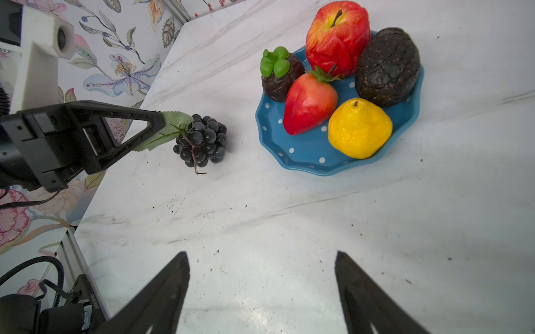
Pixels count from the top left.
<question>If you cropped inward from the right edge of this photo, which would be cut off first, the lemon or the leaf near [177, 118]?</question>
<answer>the lemon</answer>
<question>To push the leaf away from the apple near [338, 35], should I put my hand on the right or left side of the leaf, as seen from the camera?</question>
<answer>right</answer>
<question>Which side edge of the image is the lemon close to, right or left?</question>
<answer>right</answer>
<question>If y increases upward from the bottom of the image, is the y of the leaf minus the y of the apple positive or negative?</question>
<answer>negative</answer>
